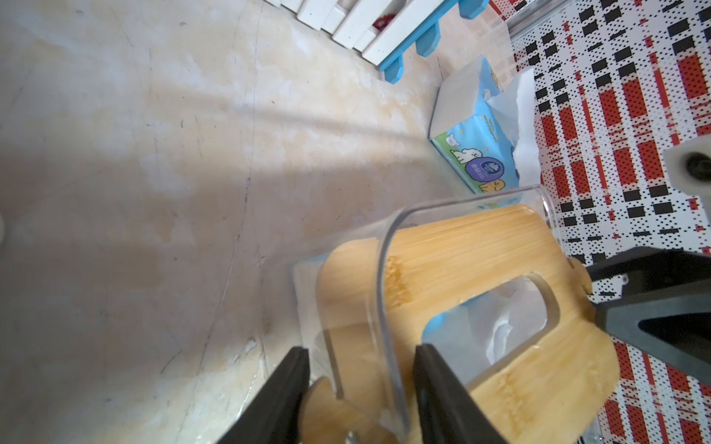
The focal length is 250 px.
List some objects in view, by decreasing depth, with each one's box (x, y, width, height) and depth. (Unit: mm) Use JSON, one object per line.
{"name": "blue tissue pack", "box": [430, 57, 89, 137], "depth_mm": 253}
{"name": "white picket fence", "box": [266, 0, 176, 65], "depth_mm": 196}

